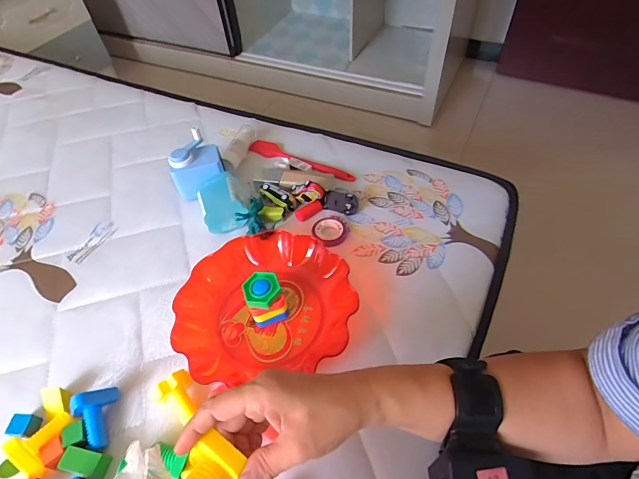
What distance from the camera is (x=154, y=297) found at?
49.8 centimetres

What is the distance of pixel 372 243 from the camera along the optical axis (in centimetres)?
52.7

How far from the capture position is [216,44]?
4.810 feet

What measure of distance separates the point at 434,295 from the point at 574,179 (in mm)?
1341

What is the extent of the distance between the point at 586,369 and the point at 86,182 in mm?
722

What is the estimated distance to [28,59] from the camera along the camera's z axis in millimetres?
899

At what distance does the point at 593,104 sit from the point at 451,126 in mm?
467

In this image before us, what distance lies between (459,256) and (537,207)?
4.242 ft

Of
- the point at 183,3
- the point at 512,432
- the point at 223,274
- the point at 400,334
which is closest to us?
the point at 512,432

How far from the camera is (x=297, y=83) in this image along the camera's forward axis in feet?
4.84

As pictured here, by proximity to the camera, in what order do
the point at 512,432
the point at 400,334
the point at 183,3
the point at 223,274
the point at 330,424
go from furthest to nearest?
the point at 183,3 > the point at 223,274 > the point at 400,334 > the point at 512,432 > the point at 330,424

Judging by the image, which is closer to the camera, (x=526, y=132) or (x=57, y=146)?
(x=57, y=146)

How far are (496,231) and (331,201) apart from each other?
0.24m

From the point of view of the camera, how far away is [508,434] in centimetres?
28.7

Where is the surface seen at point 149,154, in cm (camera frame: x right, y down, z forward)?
(-30.2, -15.1, 67.6)

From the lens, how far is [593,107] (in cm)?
130.6

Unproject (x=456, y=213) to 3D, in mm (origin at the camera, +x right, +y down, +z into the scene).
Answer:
(200, -38, 553)

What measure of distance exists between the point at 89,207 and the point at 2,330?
0.21m

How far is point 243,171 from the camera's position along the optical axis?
64.0 centimetres

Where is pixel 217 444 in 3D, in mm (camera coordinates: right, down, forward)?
(-71, 142, 262)

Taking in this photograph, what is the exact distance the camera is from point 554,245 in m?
1.66

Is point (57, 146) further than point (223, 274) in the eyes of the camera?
Yes

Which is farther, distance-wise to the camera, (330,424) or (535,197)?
(535,197)
